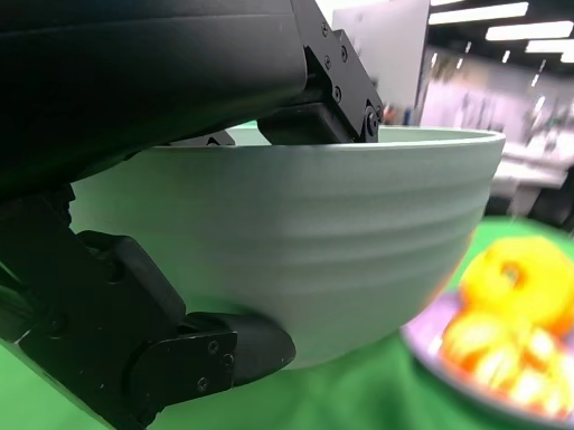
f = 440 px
### Depth to the point at (527, 182), please. Use meters.
approximately 1.30 m

### Checking: how far is the point at (532, 207) from my camera right now (meters)?
approximately 1.74 m

### The point at (532, 207) and the point at (496, 220): distance (meters)?
approximately 1.08 m

### Compute the depth of the point at (535, 292) in camera coordinates. Use meters.
approximately 0.41 m

